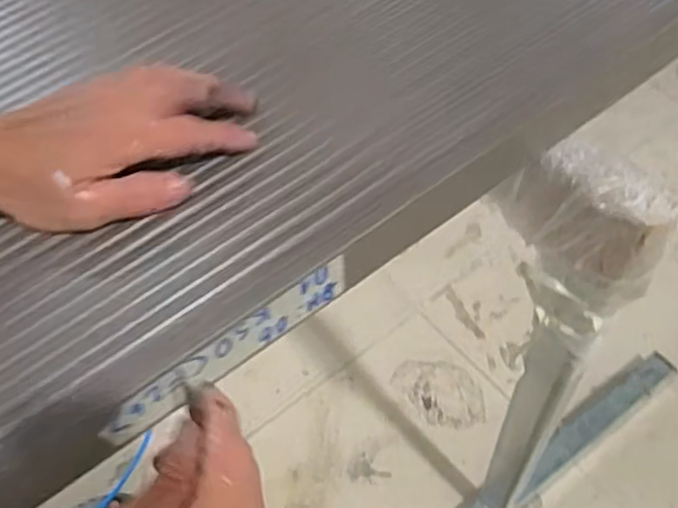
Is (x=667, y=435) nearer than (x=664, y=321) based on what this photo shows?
Yes

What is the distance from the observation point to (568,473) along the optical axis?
1.10 m

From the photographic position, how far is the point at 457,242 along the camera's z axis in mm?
1400

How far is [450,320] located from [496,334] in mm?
92

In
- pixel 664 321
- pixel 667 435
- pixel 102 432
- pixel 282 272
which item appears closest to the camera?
pixel 102 432

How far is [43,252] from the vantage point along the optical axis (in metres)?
0.38

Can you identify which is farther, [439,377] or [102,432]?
[439,377]

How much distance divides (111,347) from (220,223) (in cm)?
9.1

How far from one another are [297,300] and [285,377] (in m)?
0.92

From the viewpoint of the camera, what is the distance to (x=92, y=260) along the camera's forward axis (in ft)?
1.21

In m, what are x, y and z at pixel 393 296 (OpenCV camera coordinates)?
(0.108, 0.086, 1.318)

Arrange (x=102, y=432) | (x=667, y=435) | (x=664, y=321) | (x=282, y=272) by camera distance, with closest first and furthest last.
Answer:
(x=102, y=432) < (x=282, y=272) < (x=667, y=435) < (x=664, y=321)

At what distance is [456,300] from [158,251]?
1.02 metres

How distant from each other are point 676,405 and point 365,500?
0.59 m

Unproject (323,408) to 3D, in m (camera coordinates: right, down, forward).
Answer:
(-0.028, 0.286, 1.209)

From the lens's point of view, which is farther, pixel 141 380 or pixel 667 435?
pixel 667 435

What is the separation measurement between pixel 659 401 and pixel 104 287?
1.11 metres

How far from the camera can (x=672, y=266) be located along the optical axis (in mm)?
1365

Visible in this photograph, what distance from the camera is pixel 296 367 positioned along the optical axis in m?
1.26

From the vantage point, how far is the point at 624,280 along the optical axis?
1.463 feet

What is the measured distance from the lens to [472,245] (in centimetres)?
139.2

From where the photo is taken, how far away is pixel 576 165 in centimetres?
43.3

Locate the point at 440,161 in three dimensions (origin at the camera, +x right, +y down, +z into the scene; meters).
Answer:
(0.058, -0.051, 0.390)
